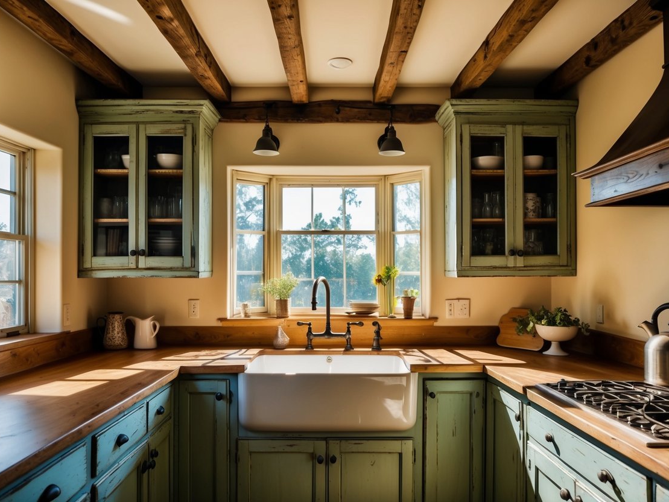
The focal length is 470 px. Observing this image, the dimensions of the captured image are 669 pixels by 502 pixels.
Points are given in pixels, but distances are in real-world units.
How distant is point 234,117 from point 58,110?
1.01 meters

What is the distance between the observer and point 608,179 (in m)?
1.76

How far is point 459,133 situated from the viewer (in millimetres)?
2819

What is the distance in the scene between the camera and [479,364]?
8.08 feet

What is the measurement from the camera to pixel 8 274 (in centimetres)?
235

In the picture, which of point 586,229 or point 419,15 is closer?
point 419,15

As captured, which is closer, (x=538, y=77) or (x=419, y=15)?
(x=419, y=15)

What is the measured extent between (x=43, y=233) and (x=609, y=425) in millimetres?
2736

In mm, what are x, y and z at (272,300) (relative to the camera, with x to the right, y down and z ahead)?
(-436, 344, 3254)

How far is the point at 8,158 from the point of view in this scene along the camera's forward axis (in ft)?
7.74

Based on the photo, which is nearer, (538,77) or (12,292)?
(12,292)

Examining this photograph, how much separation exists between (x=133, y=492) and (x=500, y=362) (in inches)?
72.9

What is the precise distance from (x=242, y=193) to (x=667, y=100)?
2405 millimetres

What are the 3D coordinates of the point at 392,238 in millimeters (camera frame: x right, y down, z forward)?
(412, -88, 3330)

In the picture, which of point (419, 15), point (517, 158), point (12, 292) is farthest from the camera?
point (517, 158)

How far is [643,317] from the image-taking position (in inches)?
89.4

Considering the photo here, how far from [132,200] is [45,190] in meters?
0.44

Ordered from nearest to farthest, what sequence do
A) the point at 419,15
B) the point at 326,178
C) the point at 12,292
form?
the point at 419,15 → the point at 12,292 → the point at 326,178

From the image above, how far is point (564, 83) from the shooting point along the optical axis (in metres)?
2.78

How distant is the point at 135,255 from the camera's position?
2707mm

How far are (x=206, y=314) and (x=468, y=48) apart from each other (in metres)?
2.25

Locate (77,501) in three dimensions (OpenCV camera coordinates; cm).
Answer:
(-81, 79, 146)

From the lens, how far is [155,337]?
294 centimetres
